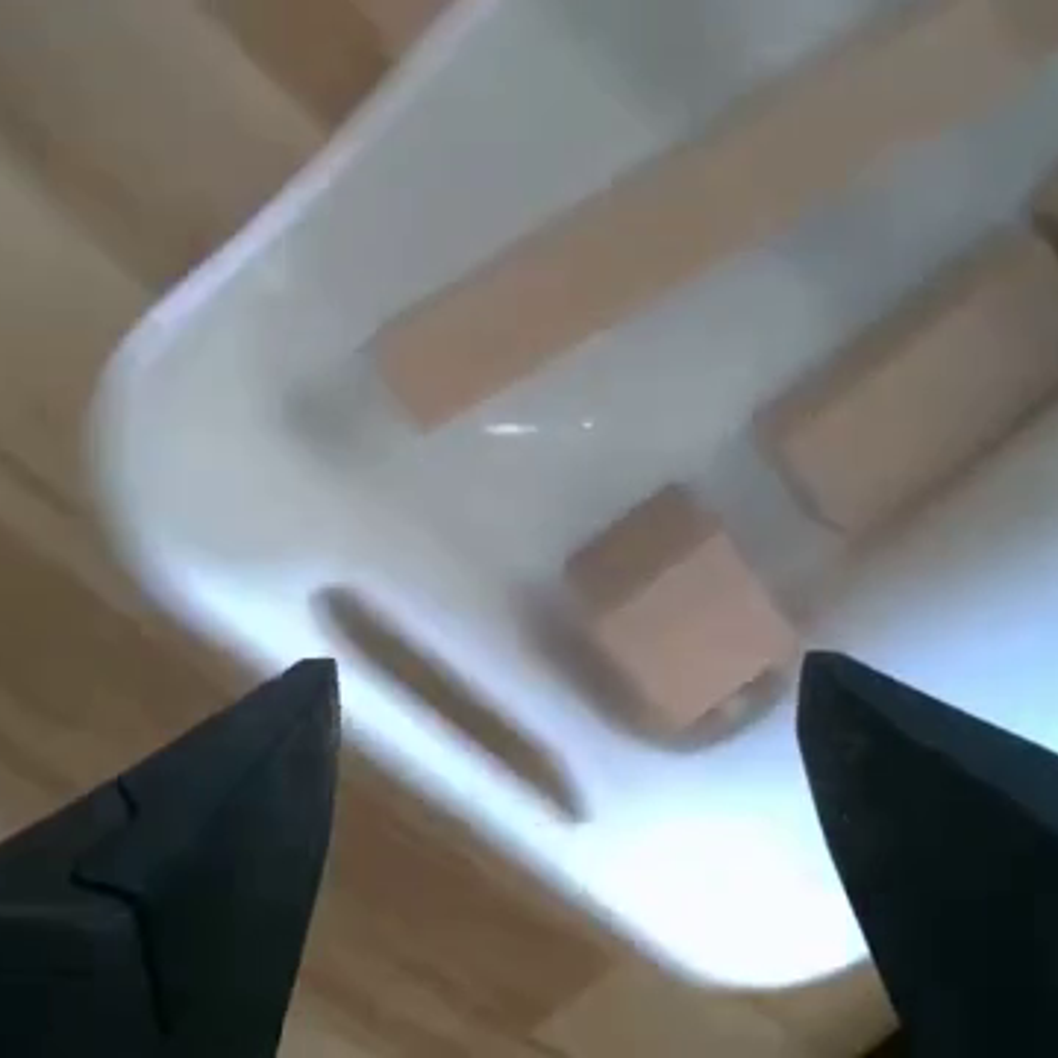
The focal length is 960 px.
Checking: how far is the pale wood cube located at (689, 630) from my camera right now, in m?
0.221 m

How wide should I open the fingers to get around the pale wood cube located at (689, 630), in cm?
3.8 cm

